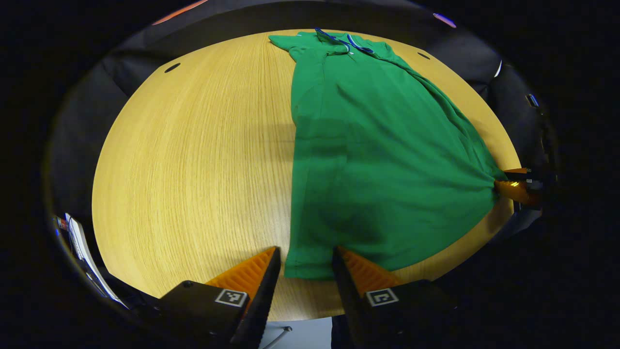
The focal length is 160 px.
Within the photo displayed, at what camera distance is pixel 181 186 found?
139 mm

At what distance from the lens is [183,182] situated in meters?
0.140

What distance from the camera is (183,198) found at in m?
0.135

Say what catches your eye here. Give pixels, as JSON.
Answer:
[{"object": "table", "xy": [193, 160]}]
